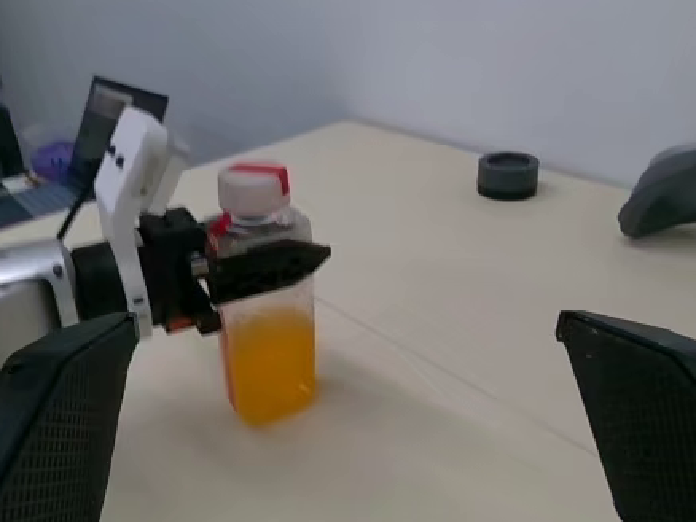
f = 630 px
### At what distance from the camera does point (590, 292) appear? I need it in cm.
50.5 cm

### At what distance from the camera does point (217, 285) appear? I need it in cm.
30.5 cm

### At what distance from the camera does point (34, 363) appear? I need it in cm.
7.1 cm

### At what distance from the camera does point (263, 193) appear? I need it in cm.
32.7 cm

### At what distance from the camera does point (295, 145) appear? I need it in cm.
86.1 cm

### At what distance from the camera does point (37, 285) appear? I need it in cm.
27.8 cm

